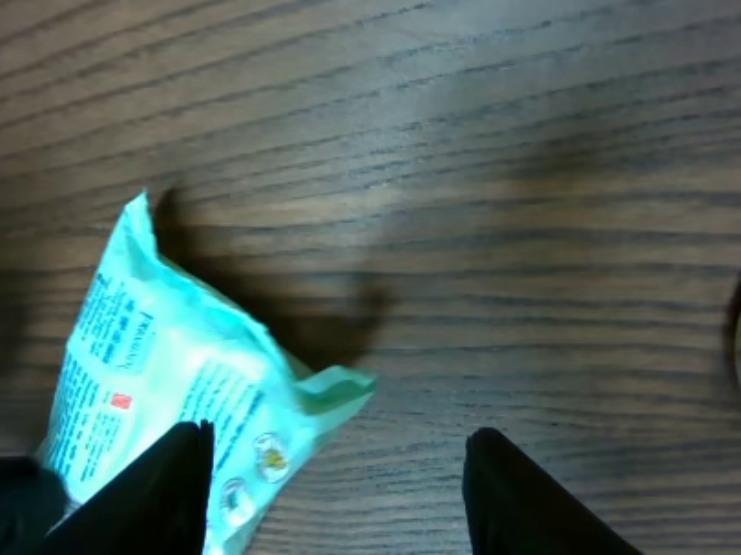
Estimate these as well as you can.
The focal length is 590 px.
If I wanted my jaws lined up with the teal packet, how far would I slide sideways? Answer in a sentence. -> It comes to 0.041 m to the left.
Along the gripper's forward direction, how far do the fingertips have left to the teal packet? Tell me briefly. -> 0.048 m in the pointing direction.
